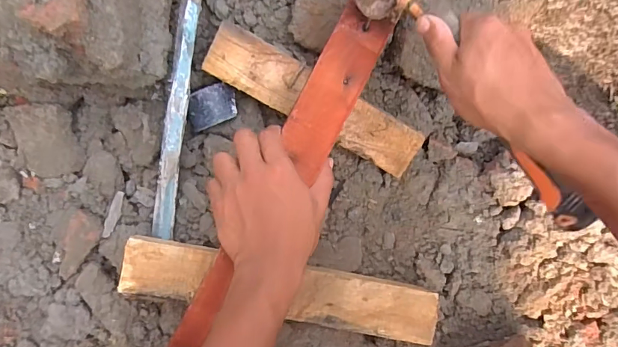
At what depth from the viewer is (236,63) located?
1.500 ft

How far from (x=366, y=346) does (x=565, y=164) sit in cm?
29.7

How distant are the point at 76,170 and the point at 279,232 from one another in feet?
0.84

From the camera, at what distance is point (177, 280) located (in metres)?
0.42

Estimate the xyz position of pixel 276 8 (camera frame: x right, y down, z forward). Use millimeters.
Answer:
(-37, -188, 493)

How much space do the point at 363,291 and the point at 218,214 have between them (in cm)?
17.5

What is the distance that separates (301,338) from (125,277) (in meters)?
0.20

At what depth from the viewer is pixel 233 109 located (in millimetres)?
482

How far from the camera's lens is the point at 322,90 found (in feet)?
1.38

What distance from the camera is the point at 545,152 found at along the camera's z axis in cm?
29.1

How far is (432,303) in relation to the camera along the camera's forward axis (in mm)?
464

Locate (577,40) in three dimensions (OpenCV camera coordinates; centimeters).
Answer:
(28.1, -13.9, 45.2)

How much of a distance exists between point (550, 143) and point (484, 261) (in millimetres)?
254

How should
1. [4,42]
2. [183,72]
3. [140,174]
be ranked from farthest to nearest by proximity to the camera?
[140,174] > [183,72] > [4,42]

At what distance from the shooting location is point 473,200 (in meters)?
0.51

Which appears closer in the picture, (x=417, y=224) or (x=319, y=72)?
(x=319, y=72)

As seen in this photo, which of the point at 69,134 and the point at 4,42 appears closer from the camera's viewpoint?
the point at 4,42

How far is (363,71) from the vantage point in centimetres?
42.3

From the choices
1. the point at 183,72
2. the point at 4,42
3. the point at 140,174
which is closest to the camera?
the point at 4,42

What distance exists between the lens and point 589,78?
1.470 feet

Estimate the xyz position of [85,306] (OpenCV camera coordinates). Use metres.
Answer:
(-0.229, 0.136, 0.443)

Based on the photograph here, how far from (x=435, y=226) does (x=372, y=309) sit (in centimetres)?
12.9

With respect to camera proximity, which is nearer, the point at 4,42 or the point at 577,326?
the point at 4,42
